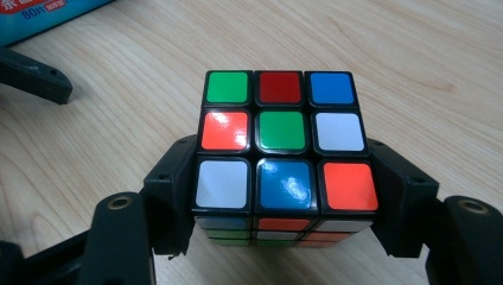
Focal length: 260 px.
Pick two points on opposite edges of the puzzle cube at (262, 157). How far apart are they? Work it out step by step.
Actual size ≈ 4.8 cm
Endpoints: (198, 157), (368, 159)
Size in the image = √((368 - 198)² + (159 - 157)²) = 170 px
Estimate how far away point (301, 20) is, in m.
0.195
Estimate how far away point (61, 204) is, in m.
0.132
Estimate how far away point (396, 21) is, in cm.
19.3
